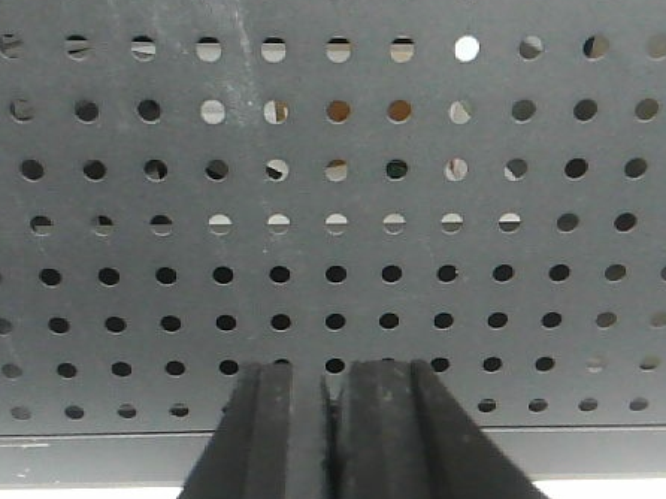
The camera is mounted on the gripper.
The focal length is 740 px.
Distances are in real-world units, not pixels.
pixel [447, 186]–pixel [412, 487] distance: 11.9 cm.
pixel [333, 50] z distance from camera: 17.7 cm.
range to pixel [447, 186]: 19.2 cm.
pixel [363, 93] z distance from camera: 18.1 cm.
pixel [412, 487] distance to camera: 8.4 cm.
